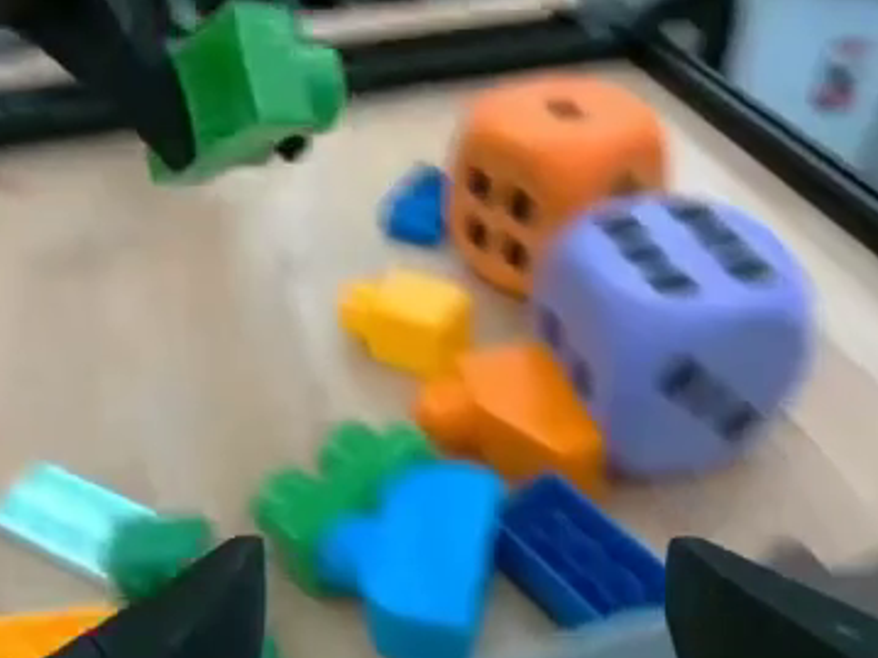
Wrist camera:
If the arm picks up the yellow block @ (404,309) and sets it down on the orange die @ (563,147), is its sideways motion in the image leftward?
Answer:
No.
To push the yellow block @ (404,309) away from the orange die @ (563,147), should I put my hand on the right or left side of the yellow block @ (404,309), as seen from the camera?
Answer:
Right.
